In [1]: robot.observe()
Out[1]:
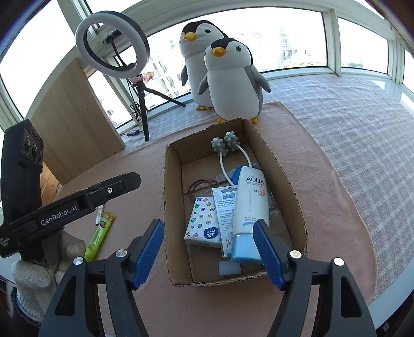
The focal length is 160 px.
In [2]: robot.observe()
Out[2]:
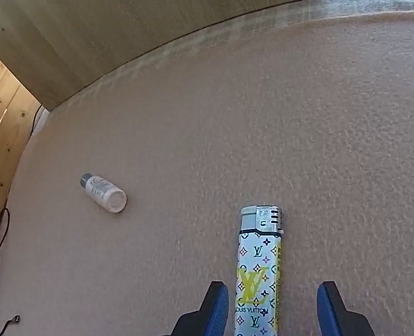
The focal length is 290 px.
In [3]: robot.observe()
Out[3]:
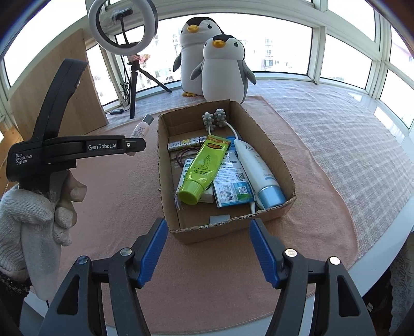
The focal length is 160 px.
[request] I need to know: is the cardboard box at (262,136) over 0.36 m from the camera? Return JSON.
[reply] {"answer": false}
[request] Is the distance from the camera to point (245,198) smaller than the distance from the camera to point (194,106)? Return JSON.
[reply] {"answer": true}
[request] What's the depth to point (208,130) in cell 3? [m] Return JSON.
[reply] {"answer_m": 0.322}
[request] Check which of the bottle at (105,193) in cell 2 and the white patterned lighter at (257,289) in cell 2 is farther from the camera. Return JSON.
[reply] {"answer": "bottle"}
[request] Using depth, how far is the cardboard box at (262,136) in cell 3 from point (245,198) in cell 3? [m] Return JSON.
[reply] {"answer_m": 0.110}
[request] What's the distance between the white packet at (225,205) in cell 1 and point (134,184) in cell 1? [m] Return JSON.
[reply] {"answer_m": 0.127}
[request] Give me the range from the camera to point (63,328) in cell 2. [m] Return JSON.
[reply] {"answer_m": 0.228}
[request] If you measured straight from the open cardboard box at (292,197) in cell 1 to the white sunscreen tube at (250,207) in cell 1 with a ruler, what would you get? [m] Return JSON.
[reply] {"answer_m": 0.055}
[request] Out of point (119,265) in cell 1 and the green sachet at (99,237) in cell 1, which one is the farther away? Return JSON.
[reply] {"answer": "green sachet at (99,237) in cell 1"}
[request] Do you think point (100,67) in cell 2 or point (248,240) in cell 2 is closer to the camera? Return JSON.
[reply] {"answer": "point (248,240) in cell 2"}
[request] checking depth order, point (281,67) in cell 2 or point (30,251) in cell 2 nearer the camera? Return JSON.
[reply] {"answer": "point (281,67) in cell 2"}
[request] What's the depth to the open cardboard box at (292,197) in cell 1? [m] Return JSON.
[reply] {"answer_m": 0.177}
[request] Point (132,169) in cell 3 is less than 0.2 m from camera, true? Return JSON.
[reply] {"answer": false}
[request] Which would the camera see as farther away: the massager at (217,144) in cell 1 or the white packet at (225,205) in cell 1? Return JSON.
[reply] {"answer": "massager"}
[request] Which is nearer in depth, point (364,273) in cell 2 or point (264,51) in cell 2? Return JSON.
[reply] {"answer": "point (364,273) in cell 2"}
